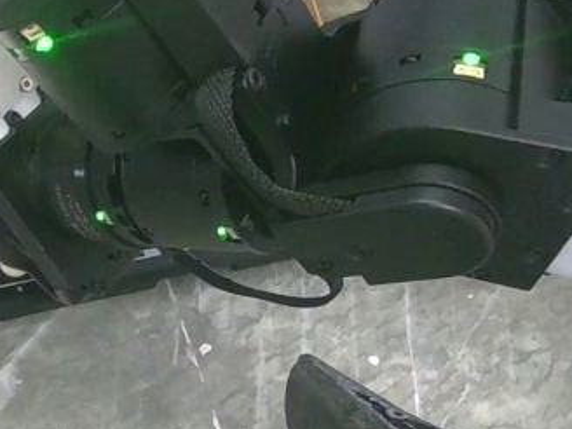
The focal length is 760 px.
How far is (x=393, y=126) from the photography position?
0.198 metres

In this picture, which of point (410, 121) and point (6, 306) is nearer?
point (410, 121)

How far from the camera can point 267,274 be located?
500 mm

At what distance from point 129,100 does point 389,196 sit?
0.075 m

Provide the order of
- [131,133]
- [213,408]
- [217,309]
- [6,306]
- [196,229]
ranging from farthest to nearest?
[217,309]
[213,408]
[6,306]
[196,229]
[131,133]

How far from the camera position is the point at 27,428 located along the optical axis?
38.3 cm

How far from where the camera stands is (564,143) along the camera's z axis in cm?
19.3

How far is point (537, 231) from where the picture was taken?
0.213 metres

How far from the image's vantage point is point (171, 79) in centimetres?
21.0

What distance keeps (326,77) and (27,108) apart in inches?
4.70

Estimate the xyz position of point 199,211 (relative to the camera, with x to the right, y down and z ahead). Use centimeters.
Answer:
(-2.8, -0.1, 24.3)

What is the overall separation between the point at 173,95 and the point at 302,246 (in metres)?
0.057

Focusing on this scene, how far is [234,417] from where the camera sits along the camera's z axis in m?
0.438

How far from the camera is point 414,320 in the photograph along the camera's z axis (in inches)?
20.83

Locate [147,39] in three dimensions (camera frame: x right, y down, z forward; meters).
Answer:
(-0.037, -0.047, 0.202)

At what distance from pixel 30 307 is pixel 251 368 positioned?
0.140 m

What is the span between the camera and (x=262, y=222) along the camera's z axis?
23.6 centimetres

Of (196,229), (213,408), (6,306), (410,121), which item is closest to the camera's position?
(410,121)

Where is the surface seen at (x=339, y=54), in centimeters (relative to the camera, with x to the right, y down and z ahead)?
(1.5, -4.9, 25.0)

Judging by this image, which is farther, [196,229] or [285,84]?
[196,229]

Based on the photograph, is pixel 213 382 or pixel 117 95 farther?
pixel 213 382

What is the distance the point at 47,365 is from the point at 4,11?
0.261m

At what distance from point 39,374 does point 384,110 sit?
280mm
